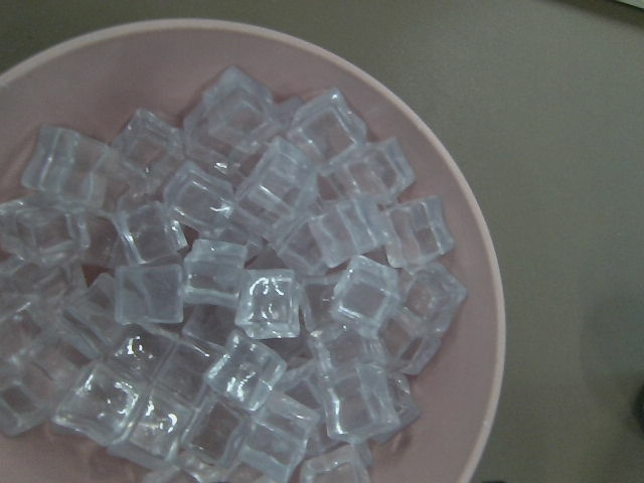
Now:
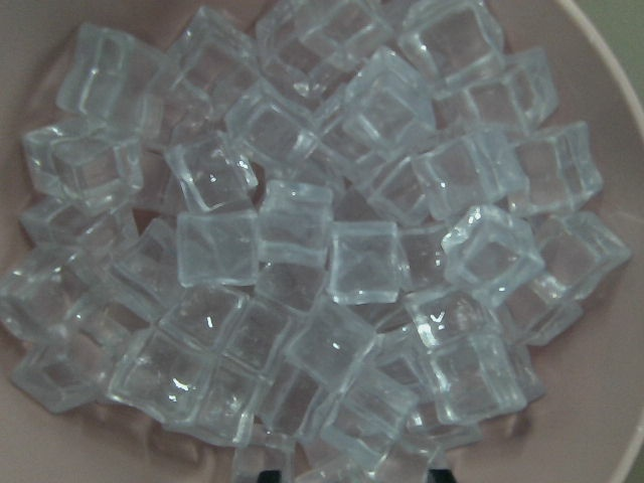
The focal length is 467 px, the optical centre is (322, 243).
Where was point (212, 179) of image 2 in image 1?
[149, 238]
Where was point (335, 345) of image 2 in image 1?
[251, 377]
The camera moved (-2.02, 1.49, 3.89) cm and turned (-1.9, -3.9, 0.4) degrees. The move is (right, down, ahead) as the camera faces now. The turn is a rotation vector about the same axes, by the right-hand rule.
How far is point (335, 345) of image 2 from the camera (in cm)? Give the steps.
In image 1: (251, 377)
Lens distortion: small
Without the rotation = (251, 377) rotated by (1.9, 3.9, -0.4) degrees = (285, 360)
Disparity in x = 285 - 335 = -50 px
Pixels from centre = 285 - 322 = -37 px
Depth = (focal length · move right - pixels from centre · move ahead) / disparity = (467 · (-2.02) - (-37) · 3.89) / (-50) = (-943.34 - (-143.93)) / (-50) = -799.41 / (-50) = 16.0 cm
